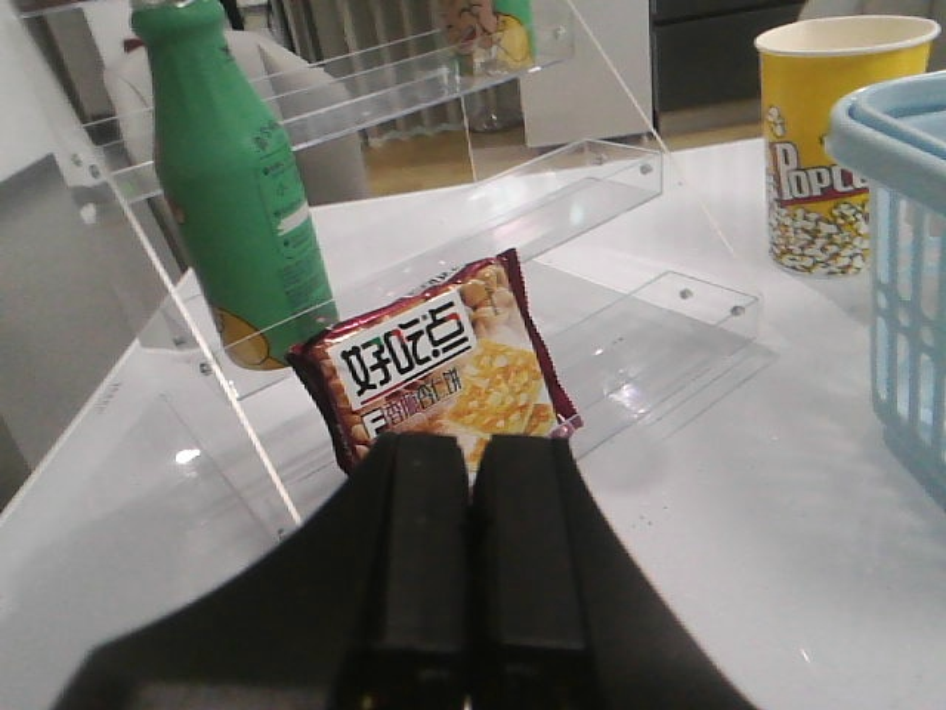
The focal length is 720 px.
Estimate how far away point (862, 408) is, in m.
0.443
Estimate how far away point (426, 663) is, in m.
0.072
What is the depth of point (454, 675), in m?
0.072
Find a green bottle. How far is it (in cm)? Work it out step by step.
Position in the image: (228, 173)
Edge pixels: (165, 196), (293, 158)
Size in the image = √((293 - 165)² + (196 - 158)²) = 134 px
Physical size ≈ 6.4 cm
Distance from the camera = focal length × physical size / size in the image = 720 × 6.4 / 134 = 34.4 cm
